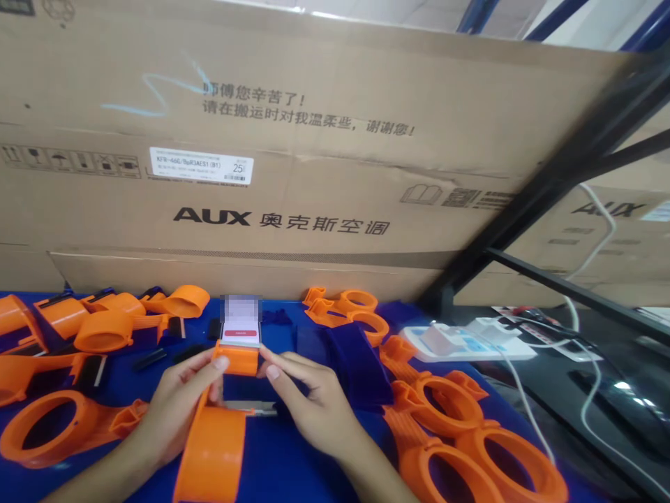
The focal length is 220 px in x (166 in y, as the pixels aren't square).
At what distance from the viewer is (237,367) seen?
0.257m

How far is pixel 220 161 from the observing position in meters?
0.280

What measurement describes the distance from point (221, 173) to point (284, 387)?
1.215 feet

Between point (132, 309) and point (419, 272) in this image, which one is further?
point (419, 272)

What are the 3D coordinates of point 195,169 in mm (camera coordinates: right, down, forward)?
(-194, -159, 274)

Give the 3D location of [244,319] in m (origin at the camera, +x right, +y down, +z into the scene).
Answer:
(-0.181, 0.186, 0.431)

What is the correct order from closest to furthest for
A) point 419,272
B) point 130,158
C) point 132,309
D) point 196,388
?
point 196,388, point 130,158, point 132,309, point 419,272

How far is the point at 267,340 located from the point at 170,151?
0.444 metres

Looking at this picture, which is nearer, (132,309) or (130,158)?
(130,158)

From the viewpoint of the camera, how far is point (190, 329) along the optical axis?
0.365 metres

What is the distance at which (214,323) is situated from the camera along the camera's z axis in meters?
0.396

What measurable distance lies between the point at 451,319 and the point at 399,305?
0.378 feet

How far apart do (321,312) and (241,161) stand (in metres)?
0.418

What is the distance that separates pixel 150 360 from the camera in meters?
0.287

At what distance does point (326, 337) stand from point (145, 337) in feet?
1.107

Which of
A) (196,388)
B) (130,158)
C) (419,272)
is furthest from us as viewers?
(419,272)

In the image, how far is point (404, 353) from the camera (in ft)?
1.535

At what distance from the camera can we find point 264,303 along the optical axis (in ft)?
1.575

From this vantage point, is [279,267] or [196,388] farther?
[279,267]

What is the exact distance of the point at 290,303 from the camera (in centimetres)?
51.0

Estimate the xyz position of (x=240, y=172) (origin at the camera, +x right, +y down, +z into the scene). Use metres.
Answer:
(-0.136, -0.156, 0.302)

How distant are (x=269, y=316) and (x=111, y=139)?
47.7 centimetres

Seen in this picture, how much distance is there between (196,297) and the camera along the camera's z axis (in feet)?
1.227
